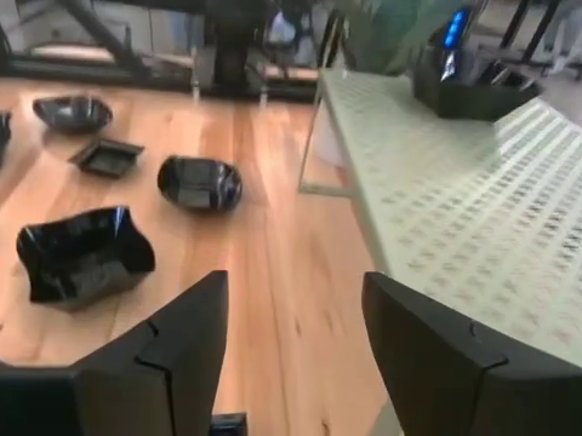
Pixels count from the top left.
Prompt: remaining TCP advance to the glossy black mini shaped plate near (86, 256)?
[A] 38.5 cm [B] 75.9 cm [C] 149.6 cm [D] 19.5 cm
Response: [D] 19.5 cm

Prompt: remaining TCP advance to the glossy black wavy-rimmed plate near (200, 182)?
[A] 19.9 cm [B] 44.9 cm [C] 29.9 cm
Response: [C] 29.9 cm

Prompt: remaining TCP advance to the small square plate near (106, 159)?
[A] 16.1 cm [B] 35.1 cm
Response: [B] 35.1 cm

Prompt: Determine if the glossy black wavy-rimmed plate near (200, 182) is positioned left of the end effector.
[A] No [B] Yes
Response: [B] Yes

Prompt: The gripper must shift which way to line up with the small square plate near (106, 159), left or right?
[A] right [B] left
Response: [B] left

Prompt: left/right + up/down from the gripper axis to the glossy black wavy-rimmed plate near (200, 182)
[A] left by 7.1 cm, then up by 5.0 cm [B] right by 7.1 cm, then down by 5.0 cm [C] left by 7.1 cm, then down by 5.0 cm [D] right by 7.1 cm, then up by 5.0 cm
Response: [C] left by 7.1 cm, then down by 5.0 cm

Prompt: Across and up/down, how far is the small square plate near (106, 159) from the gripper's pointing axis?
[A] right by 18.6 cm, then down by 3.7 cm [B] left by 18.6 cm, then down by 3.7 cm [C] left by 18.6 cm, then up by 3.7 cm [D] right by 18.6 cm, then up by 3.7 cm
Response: [B] left by 18.6 cm, then down by 3.7 cm

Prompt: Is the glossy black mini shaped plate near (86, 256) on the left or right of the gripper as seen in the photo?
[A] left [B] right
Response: [A] left

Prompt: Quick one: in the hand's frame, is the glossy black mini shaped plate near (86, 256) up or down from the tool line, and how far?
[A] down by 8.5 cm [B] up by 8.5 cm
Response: [A] down by 8.5 cm

